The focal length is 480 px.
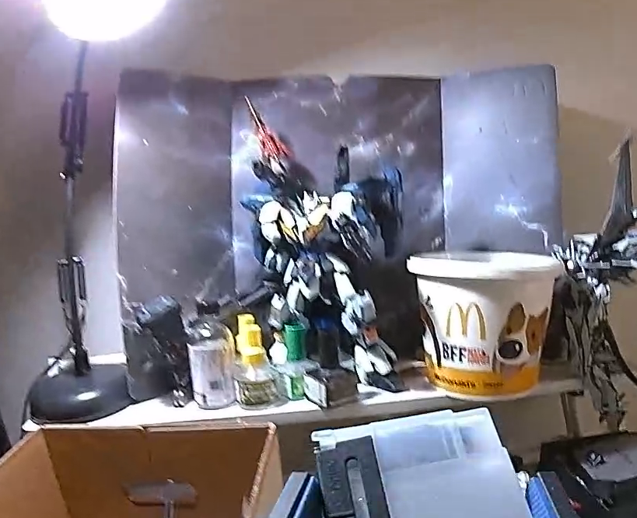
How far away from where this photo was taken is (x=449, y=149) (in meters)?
0.633

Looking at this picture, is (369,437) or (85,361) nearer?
(369,437)

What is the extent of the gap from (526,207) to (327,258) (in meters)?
0.262

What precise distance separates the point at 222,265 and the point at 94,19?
0.364m

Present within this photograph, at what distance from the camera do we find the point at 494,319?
449 mm

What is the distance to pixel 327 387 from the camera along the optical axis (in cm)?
47.0

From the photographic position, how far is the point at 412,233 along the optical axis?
636mm

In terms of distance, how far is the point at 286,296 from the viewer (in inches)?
21.35

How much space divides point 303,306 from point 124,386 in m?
0.233

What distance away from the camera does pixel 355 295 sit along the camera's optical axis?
514mm

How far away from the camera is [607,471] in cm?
42.3

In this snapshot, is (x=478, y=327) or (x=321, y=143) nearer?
(x=478, y=327)

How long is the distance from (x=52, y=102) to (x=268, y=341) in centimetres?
47.4

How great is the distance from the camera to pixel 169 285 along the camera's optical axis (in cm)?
55.5

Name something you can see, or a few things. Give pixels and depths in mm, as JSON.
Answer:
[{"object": "paper bucket", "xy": [486, 323], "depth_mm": 452}, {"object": "shelf", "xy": [302, 406], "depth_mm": 486}, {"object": "desk lamp", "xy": [75, 338], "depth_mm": 527}, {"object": "robot model", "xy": [317, 276], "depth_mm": 519}]

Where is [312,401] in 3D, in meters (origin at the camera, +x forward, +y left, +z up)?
(0.493, 0.009, -0.149)

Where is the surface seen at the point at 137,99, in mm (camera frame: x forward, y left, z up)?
(535, 224, 200)

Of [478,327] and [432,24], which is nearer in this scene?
[478,327]
